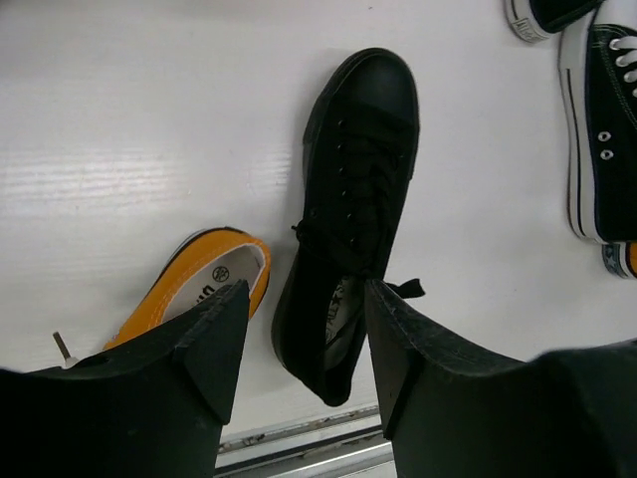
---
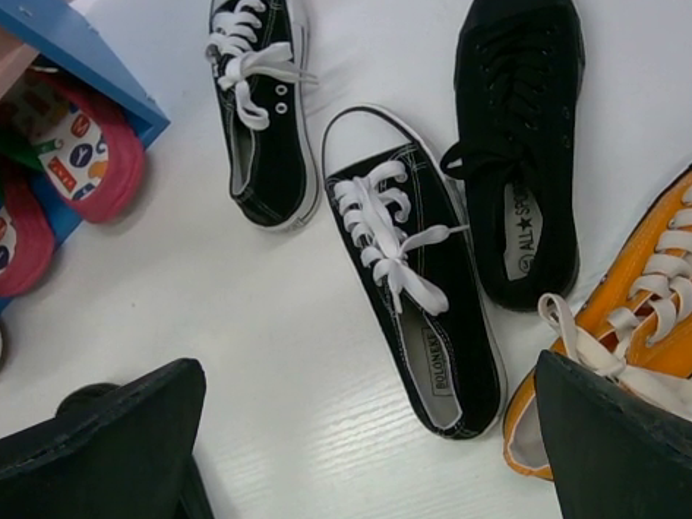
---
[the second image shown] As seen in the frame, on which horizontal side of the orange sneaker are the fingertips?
Left
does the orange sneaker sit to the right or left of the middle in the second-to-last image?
Left
